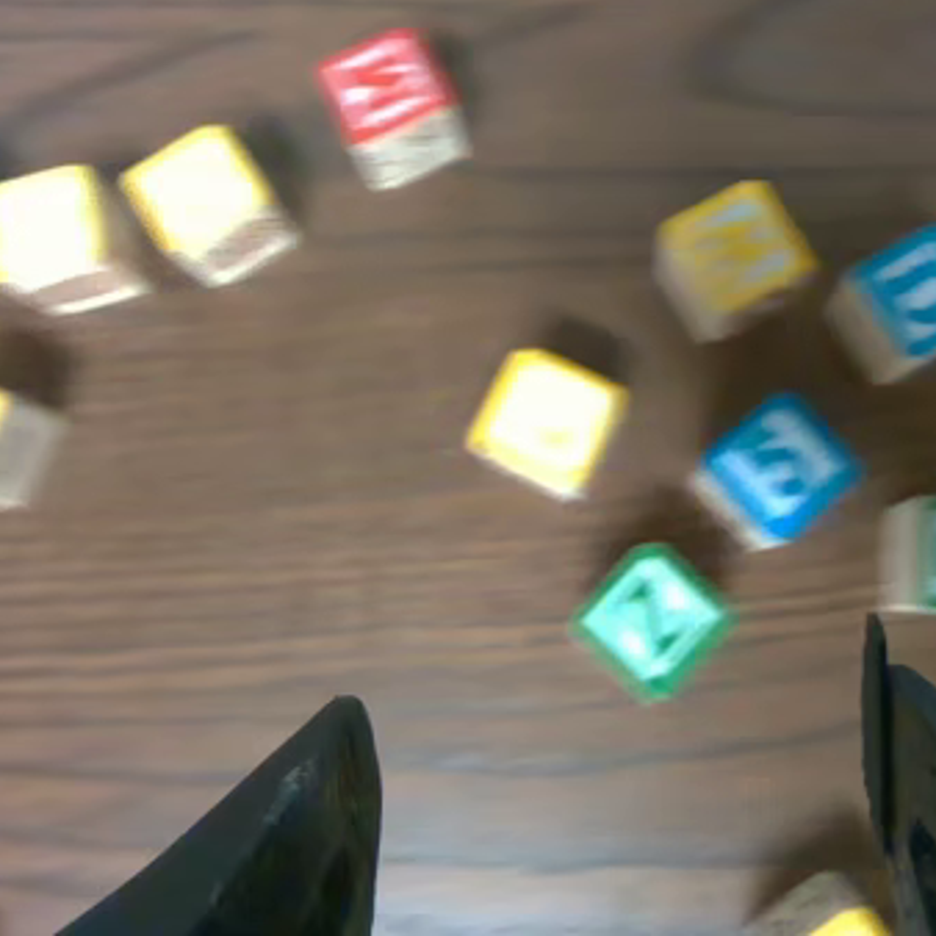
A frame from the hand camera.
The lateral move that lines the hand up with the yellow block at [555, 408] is 0.5 in to the left.
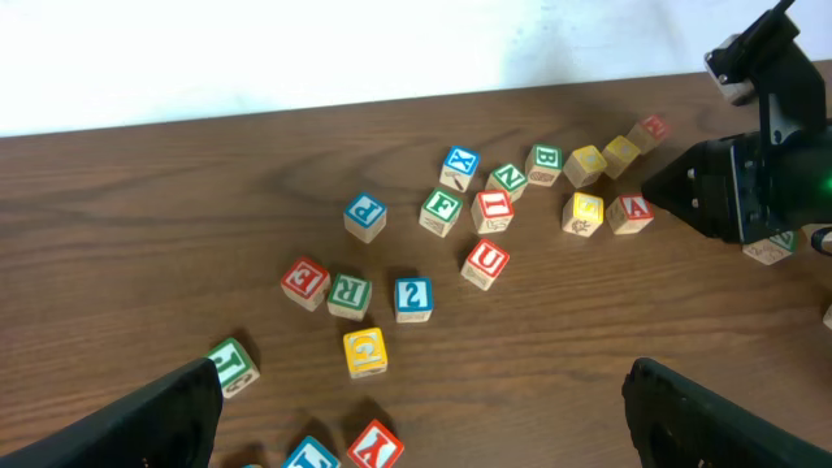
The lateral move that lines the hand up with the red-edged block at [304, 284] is 3.7 in to the left.
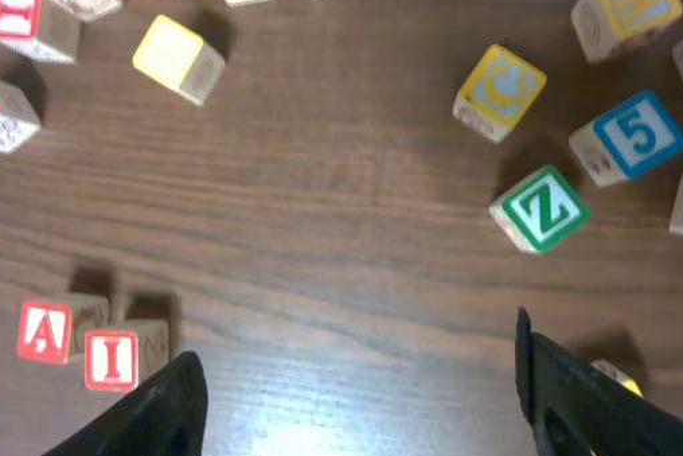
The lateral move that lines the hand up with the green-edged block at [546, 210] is 3.5 in to the right.
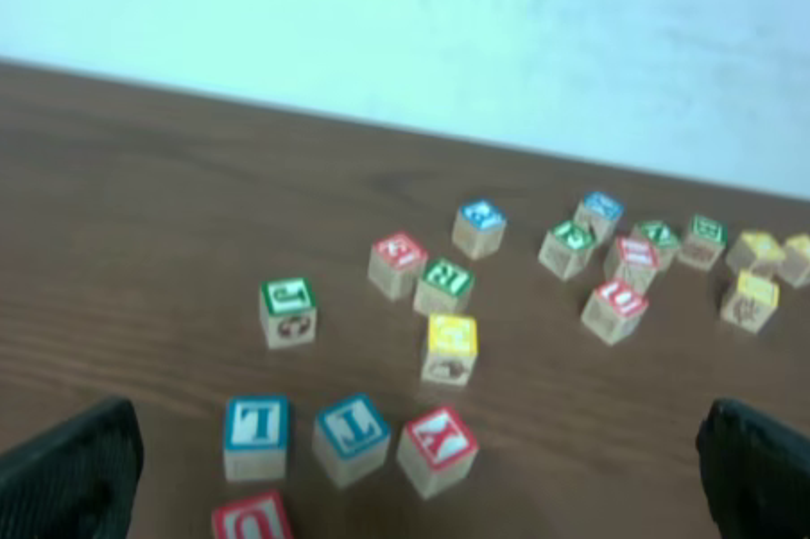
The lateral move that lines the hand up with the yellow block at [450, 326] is 0.8 in to the right.
